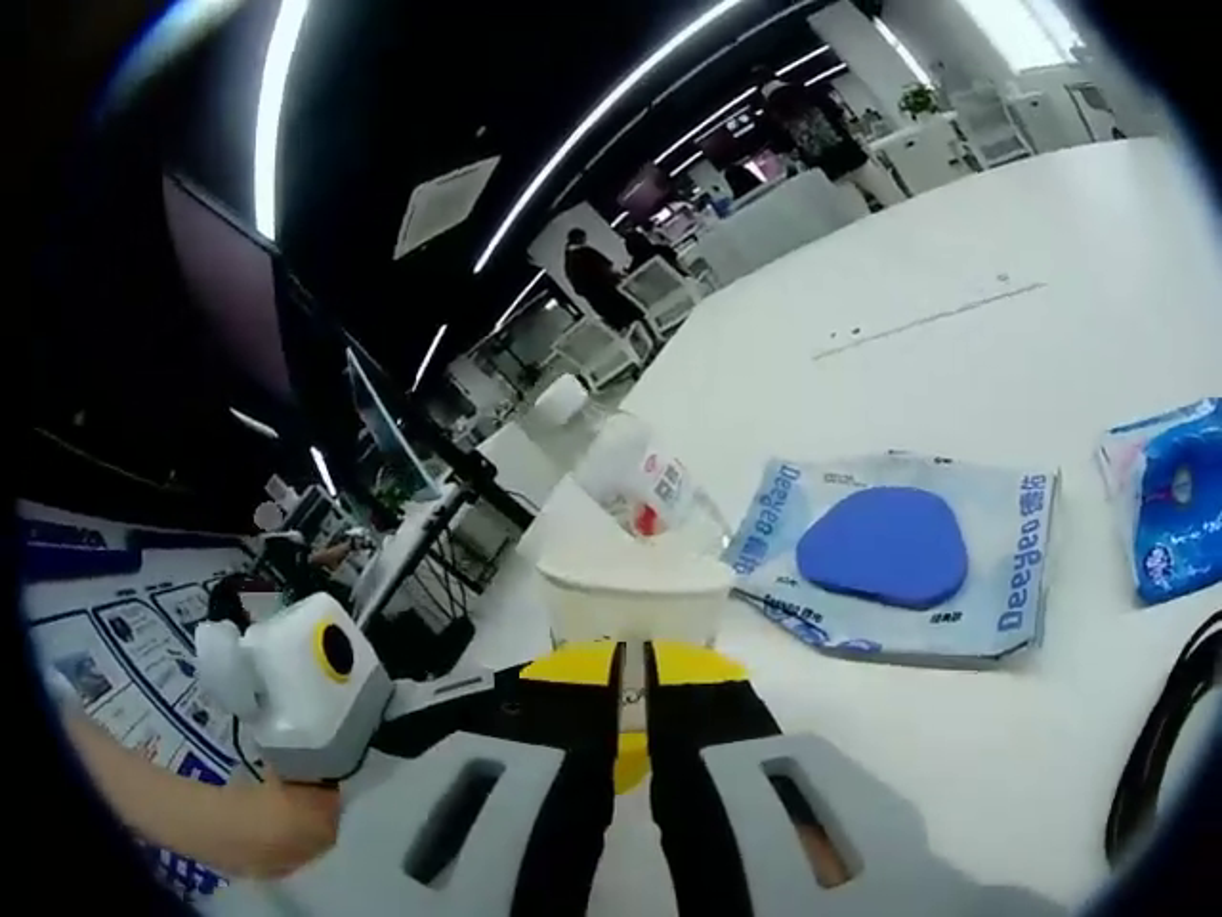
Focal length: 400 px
To fit around the bottle near x=608, y=447, the fingers should spread 5.4 cm.
Ranking the bottle near x=608, y=447 and the blue tissue pack near x=842, y=619 by depth, the farther comes out as the bottle.
